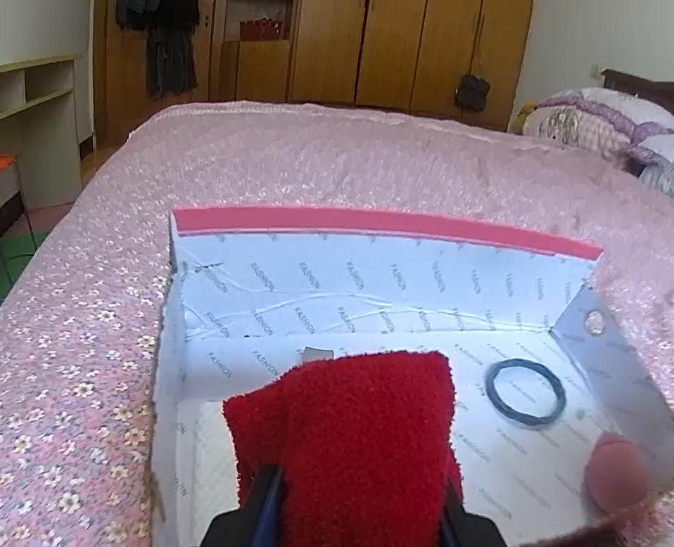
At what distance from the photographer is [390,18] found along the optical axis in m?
2.612

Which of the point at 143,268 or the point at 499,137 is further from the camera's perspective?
the point at 499,137

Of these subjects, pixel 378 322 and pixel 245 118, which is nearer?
pixel 378 322

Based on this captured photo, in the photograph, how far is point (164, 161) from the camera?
0.686 m

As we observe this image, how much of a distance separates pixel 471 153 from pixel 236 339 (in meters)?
0.861

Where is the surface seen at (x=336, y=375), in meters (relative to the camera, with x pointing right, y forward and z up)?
(0.000, 0.111, -0.026)

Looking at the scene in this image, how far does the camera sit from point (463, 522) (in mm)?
81

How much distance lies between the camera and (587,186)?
0.965 m

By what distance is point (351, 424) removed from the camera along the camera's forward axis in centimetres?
10.0

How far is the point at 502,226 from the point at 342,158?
53.2 centimetres

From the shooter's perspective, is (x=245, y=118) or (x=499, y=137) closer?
(x=245, y=118)

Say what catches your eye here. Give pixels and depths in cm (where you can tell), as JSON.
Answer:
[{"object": "black hair band", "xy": [526, 391]}, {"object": "rolled red fluffy cloth", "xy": [361, 471], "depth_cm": 9.2}, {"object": "open pink box", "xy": [389, 228], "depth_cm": 24.9}, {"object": "pink flowered bedspread", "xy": [368, 169], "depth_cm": 70.6}]

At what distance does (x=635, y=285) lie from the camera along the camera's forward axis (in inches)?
19.14

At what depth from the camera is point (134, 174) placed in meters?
0.630

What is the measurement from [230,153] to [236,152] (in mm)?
11

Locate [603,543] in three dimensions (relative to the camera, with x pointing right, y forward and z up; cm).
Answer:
(14.5, 16.5, -13.6)

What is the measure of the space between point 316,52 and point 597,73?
5.703 ft

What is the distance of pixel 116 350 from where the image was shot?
0.253 metres
